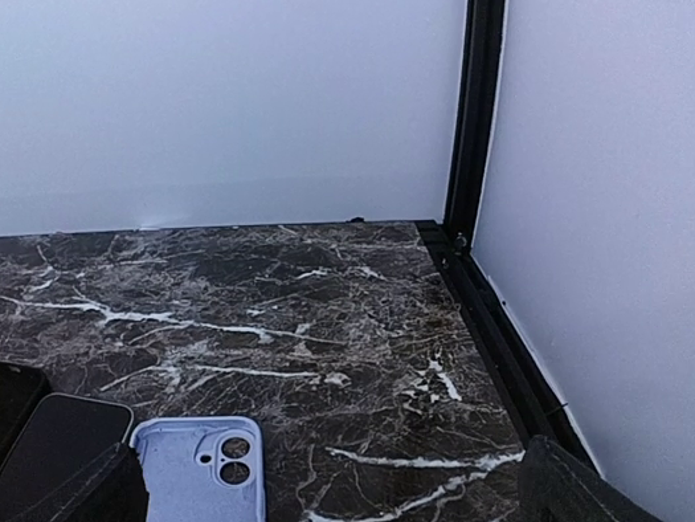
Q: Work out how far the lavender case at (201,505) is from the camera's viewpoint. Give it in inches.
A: 8.0
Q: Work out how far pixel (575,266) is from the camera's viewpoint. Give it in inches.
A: 12.8
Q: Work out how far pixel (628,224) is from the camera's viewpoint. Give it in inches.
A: 10.2
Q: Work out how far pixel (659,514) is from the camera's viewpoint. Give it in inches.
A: 8.0
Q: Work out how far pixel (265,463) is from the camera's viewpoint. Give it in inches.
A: 9.2
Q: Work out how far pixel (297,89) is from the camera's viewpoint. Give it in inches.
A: 17.1
